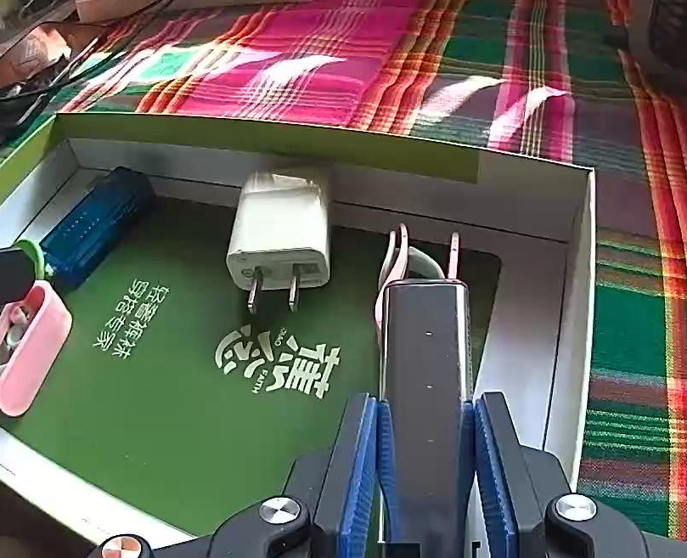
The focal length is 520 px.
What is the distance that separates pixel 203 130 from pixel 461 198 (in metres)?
0.105

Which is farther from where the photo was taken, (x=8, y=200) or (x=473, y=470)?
(x=8, y=200)

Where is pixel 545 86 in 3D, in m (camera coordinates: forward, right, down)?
(0.256, 0.108, -0.106)

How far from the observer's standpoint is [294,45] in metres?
0.312

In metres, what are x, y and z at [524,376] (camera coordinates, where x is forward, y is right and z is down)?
(0.146, 0.053, 0.029)

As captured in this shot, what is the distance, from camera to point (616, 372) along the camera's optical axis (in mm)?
145

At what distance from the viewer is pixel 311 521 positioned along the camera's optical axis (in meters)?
0.076

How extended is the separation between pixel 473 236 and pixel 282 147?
0.256ft

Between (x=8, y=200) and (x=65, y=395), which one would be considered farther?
(x=8, y=200)

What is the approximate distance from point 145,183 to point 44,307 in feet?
0.231

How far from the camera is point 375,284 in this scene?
0.575 ft

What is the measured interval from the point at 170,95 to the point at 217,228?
0.417ft

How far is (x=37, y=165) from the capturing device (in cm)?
22.0

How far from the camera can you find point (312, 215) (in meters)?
0.171

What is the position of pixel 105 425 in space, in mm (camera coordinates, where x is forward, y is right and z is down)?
(151, -77, 46)

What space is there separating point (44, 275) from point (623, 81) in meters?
0.313

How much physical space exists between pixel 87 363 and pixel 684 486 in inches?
7.67

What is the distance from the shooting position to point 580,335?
4.78 inches

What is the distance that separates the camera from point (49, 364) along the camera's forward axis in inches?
6.48

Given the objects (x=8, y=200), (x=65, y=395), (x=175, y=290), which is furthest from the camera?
(x=8, y=200)

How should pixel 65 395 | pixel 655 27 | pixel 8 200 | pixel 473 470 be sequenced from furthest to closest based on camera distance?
pixel 655 27 → pixel 8 200 → pixel 65 395 → pixel 473 470

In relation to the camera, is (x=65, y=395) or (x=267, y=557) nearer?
(x=267, y=557)

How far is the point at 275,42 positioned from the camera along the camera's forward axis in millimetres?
318
